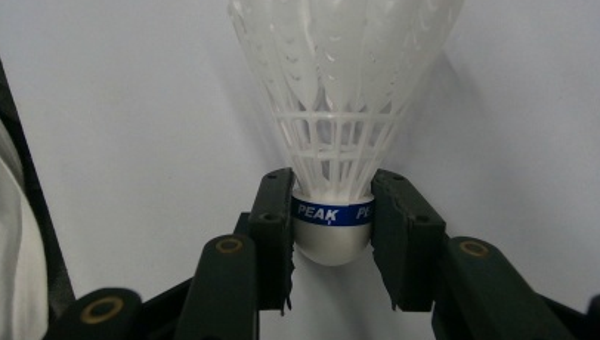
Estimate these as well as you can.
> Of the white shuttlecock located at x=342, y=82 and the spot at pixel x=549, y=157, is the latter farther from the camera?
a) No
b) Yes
b
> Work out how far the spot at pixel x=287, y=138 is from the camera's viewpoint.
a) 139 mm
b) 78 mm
b
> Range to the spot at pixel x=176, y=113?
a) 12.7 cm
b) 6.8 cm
a
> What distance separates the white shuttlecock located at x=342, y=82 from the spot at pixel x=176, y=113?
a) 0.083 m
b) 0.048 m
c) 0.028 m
a
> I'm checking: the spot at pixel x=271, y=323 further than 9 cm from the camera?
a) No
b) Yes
b
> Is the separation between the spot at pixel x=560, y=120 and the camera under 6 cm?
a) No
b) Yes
a
